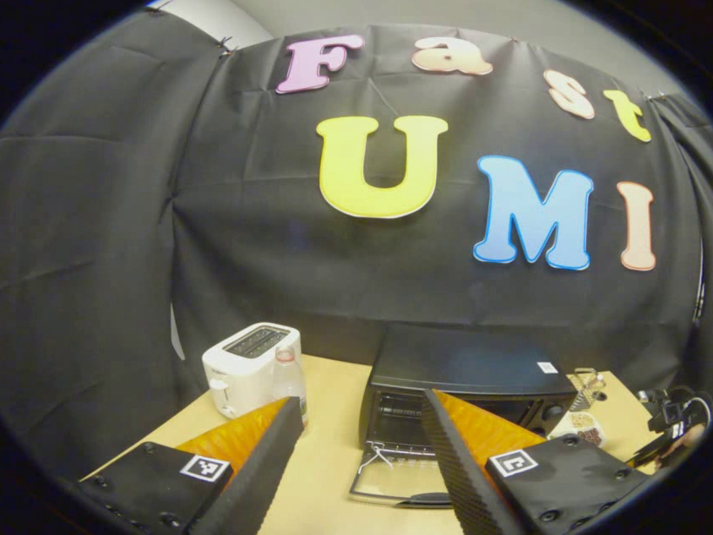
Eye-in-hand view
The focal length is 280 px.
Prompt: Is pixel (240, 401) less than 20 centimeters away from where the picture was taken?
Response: nope

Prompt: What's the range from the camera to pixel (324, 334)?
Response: 77.4 centimeters

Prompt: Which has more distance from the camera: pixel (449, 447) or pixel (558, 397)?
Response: pixel (558, 397)

